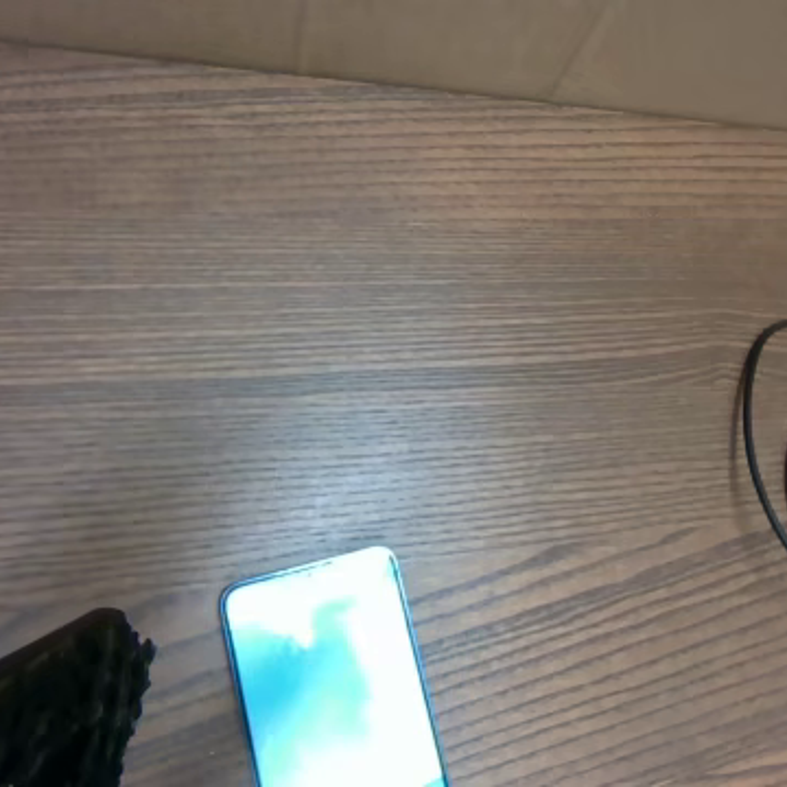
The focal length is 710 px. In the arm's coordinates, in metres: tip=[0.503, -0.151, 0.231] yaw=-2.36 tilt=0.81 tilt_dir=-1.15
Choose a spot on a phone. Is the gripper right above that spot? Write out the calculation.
Phone: at (320, 635)
Spot straight below the gripper: (294, 614)
Error right in the image ≈ 0.011 m
Error up in the image ≈ -0.008 m
Image right, in the arm's axes = (cos(yaw), sin(yaw)) = (cos(-2.36), sin(-2.36)) = (-0.710, -0.704)
Image up, in the arm's axes = (-sin(yaw), cos(yaw)) = (0.704, -0.710)
Move = error right × image right + error up × image up = 0.011 × (-0.710, -0.704) + (-0.008) × (0.704, -0.710) = (-0.013, -0.002) m
New position = tip + move = (0.503, -0.151) + (-0.013, -0.002) = (0.490, -0.153) m
Length of the move = √((-0.013)² + (-0.002)²) = 0.013 m
Lined up (within 0.02 m)? 0.013 < 0.02, so yes
